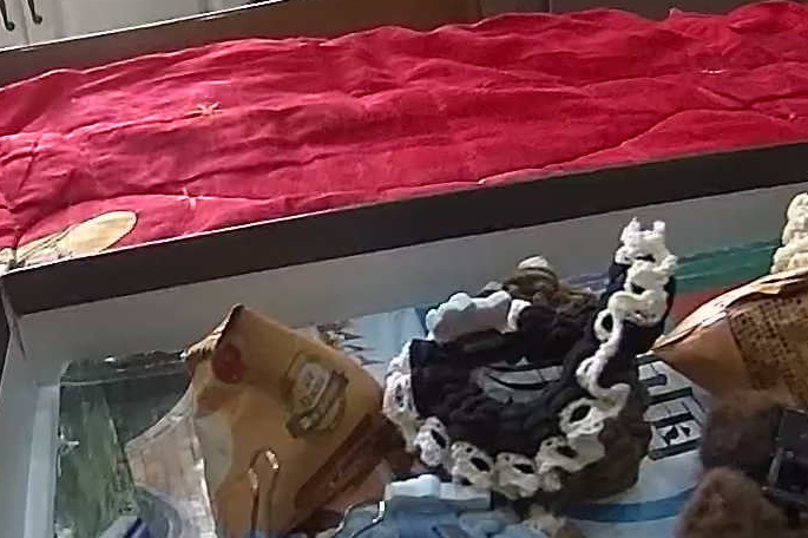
If I poke the left side of the brown fuzzy hair clip, as seen in the image, does it move closer to the brown paper packet at (277, 388)?
A. no
B. yes
A.
If this photo were turned upside down, which would then appear lower in it: the brown paper packet at (277, 388) or the brown fuzzy hair clip?
A. the brown paper packet
B. the brown fuzzy hair clip
A.
If the left and right halves of the photo were swapped, would the brown paper packet at (277, 388) end up in the right half?
A. yes
B. no
A.
For someone facing the lens head-on, which arm, right or left, would have to reach across their body to touch the brown fuzzy hair clip?
A. right
B. left
A.
If you rotated this photo by 180 degrees, would the brown fuzzy hair clip be the lower of the two, compared with the brown paper packet at (277, 388)?
A. yes
B. no
B.
